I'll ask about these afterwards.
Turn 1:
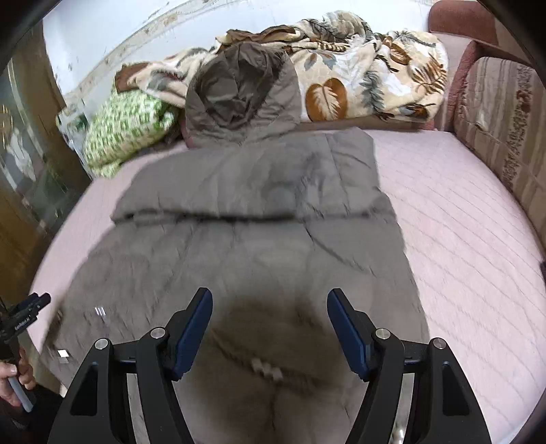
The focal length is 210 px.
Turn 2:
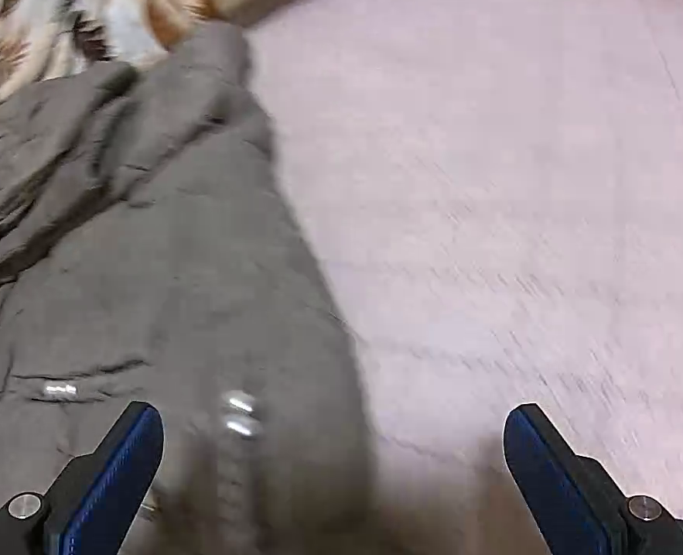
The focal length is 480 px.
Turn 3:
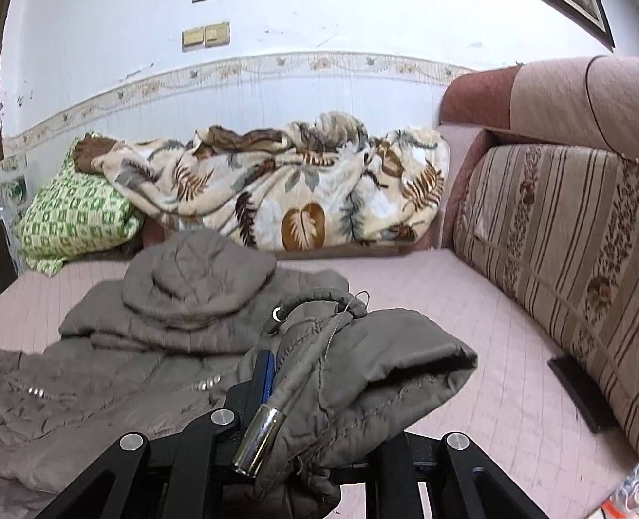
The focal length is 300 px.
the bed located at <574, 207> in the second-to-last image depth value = 0.178 metres
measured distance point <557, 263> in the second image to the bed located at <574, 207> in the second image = 0.029 metres
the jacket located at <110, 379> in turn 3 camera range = 0.303 metres
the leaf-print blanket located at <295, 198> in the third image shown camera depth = 0.715 metres
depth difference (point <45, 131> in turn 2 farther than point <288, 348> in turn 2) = 0.212 metres
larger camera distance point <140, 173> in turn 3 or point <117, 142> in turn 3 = point <117, 142> in turn 3
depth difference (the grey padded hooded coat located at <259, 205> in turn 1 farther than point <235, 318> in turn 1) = 0.059 metres
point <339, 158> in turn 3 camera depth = 0.812 metres
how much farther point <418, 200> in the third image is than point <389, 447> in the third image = 0.654 metres
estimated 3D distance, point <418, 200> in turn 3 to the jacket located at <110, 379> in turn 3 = 0.736 metres
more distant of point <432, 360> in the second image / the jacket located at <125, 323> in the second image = the jacket located at <125, 323> in the second image
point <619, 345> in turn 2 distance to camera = 0.139 metres
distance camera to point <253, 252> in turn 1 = 0.230 metres
